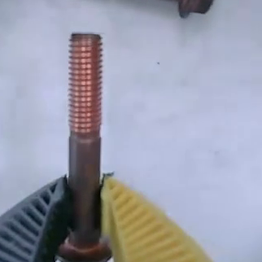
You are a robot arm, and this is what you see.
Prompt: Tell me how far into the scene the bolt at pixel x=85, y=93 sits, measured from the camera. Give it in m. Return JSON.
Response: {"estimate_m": 0.118}

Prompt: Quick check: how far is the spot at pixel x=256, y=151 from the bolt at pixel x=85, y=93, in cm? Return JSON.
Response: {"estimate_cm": 11.9}

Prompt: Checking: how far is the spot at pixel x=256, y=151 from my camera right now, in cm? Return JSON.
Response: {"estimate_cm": 20.2}

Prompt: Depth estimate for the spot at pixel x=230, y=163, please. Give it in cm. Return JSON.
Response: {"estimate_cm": 20.2}

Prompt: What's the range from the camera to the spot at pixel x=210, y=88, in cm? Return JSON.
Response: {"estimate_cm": 18.0}

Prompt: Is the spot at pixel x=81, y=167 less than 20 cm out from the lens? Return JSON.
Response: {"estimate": true}

